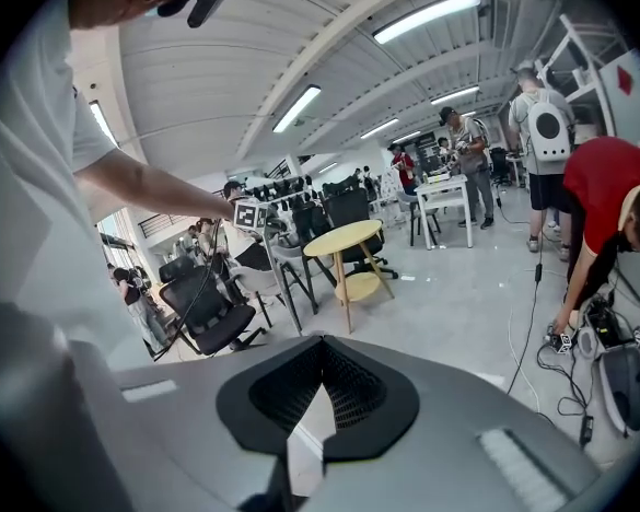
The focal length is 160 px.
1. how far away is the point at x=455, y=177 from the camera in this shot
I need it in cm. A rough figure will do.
Around 152 centimetres
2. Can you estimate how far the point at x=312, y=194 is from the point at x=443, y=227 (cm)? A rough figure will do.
Around 303 centimetres
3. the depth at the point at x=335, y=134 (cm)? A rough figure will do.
Around 418 centimetres
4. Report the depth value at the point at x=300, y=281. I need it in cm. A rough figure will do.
Around 156 centimetres
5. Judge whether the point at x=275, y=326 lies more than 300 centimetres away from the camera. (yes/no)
No
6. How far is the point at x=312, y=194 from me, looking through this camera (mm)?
Around 4059 millimetres
